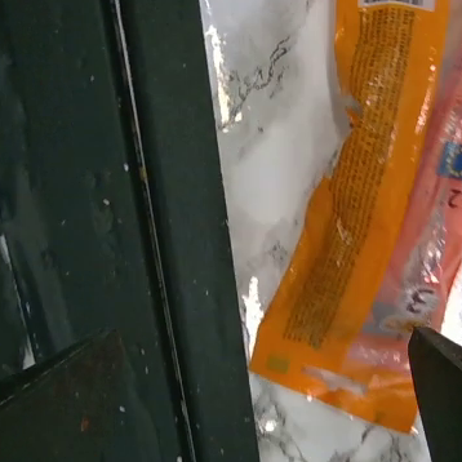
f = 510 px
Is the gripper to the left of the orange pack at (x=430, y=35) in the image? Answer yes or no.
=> yes
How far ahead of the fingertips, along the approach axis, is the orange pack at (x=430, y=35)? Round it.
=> 8 centimeters
